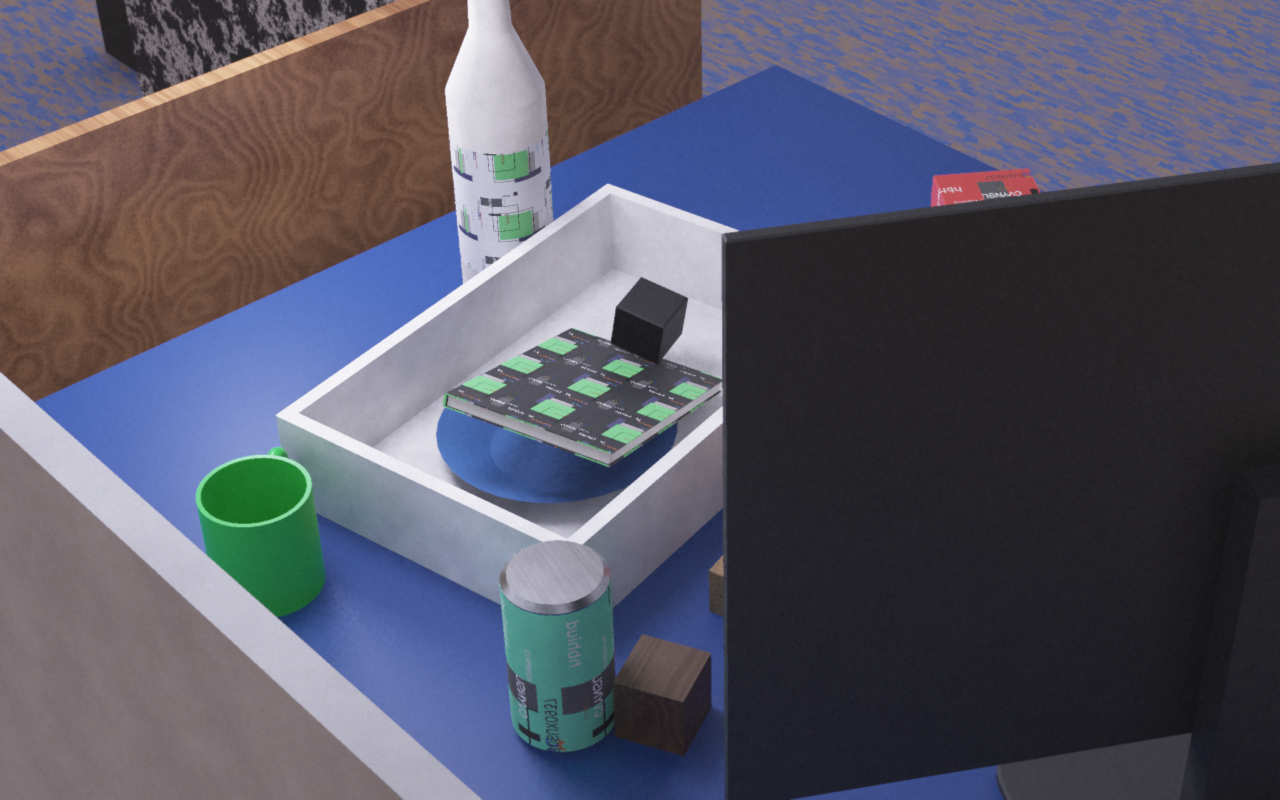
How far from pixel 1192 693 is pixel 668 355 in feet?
1.93

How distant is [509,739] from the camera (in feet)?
4.26

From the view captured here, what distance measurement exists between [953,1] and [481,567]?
2.90 meters

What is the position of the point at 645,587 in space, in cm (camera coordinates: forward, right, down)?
(140.9, 0.4, 12.6)

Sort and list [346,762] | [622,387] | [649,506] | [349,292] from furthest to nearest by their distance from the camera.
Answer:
[349,292]
[622,387]
[649,506]
[346,762]

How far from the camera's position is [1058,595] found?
1077 mm

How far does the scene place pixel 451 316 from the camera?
1.56m

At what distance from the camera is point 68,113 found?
379.2cm

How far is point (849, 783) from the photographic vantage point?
3.706 feet

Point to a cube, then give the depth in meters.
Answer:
[649,320], 1.539 meters

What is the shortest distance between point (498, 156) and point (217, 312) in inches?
14.90

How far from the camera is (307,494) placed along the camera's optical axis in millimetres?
1373

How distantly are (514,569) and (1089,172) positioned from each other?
2474 mm

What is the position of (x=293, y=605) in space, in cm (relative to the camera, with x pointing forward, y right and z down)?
(139.6, -23.1, 13.7)

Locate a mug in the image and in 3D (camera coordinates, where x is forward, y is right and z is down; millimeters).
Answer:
[270,547], at (1361, -240, 96)

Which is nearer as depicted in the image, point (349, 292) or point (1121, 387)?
point (1121, 387)

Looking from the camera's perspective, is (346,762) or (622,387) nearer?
(346,762)

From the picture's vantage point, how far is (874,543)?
40.60 inches

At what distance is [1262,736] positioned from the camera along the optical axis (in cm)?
113.2
